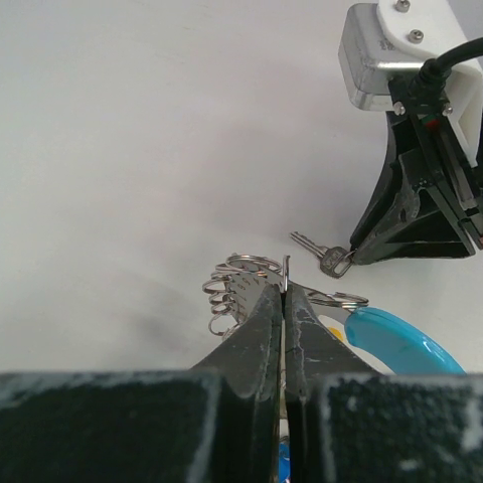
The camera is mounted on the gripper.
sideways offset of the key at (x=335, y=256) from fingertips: 3.6 cm to the right.
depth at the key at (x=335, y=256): 32.3 cm.
